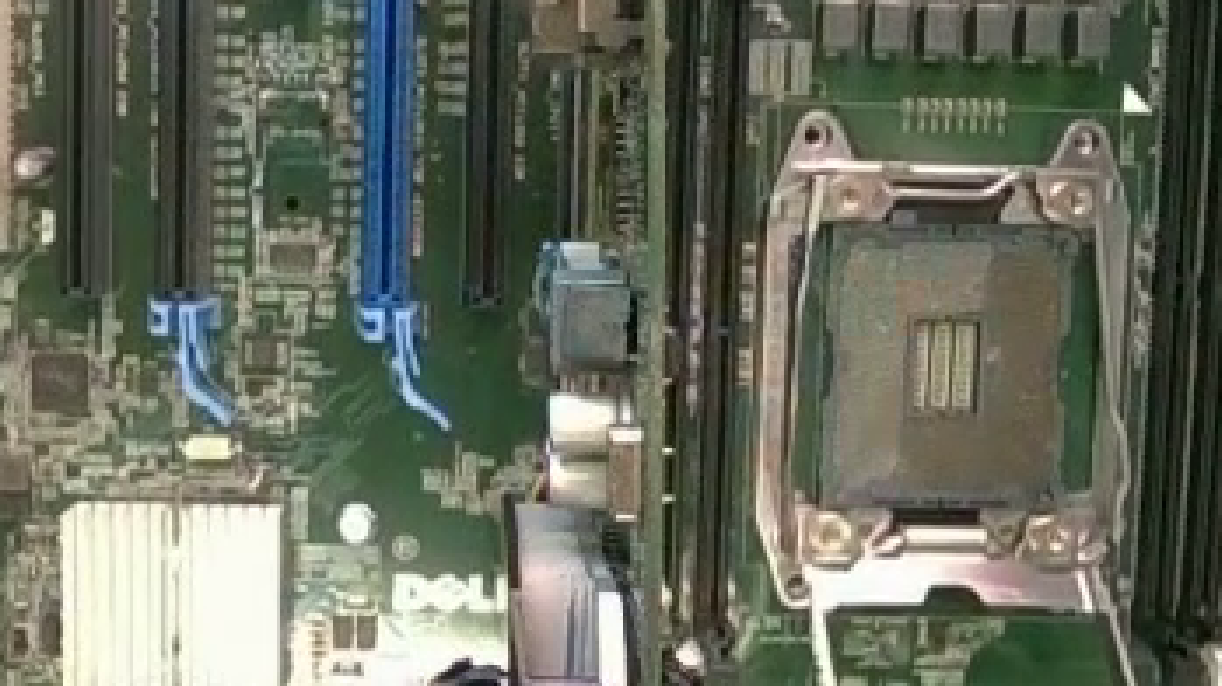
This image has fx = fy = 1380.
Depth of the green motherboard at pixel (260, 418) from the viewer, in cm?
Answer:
28 centimeters
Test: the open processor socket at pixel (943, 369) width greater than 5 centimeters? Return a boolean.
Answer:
True
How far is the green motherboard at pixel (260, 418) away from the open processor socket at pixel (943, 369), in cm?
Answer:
14 centimeters
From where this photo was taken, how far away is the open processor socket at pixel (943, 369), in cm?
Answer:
29 centimeters
